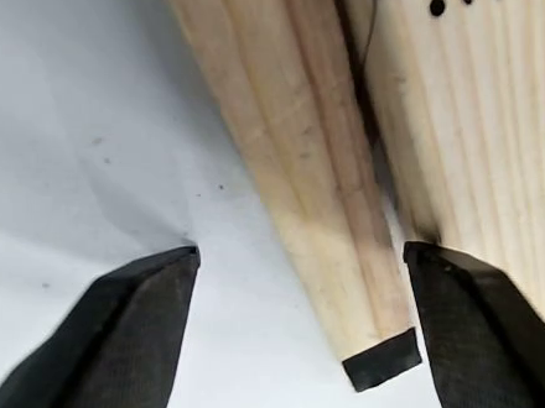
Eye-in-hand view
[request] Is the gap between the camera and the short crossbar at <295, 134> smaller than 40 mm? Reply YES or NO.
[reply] NO.
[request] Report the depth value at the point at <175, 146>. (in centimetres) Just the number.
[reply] 9.5
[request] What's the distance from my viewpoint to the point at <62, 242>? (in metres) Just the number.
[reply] 0.099
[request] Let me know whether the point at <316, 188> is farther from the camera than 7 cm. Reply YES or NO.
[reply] YES.
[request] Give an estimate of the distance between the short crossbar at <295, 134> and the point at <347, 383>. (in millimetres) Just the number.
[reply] 86
